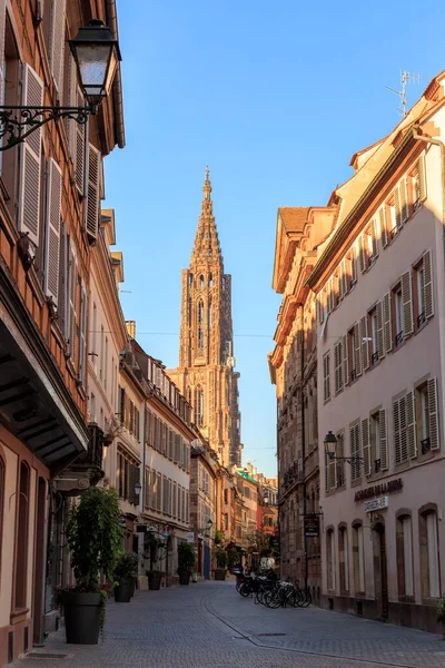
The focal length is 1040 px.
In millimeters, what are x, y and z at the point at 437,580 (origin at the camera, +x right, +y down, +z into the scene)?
(4497, 5148, 21766)

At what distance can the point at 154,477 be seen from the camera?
55406mm

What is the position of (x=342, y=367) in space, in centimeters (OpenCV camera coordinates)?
(366, 104, 3188)

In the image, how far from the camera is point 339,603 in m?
31.8

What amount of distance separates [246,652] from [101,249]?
17.7 metres

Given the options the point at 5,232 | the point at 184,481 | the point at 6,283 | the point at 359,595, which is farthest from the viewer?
the point at 184,481

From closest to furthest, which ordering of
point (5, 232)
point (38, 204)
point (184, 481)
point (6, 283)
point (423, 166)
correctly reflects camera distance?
point (6, 283), point (5, 232), point (38, 204), point (423, 166), point (184, 481)

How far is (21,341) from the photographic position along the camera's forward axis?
907 centimetres

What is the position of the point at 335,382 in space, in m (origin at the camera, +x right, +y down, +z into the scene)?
(3.57, 1.53, 32.91)

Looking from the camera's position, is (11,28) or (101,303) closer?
(11,28)

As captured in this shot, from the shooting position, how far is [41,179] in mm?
13484

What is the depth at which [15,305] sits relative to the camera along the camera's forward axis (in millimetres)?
8484

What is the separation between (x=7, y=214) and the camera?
10.1 m

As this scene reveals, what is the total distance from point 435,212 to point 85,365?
798 cm

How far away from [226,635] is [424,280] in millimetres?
8629

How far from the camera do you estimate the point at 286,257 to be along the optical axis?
48.7 m

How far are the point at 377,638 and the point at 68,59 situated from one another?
12401mm

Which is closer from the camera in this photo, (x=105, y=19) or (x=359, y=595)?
(x=105, y=19)

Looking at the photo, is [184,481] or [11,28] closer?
[11,28]

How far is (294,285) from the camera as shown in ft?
150

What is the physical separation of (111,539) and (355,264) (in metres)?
14.4

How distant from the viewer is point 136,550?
4909 cm

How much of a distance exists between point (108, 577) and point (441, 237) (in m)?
9.55
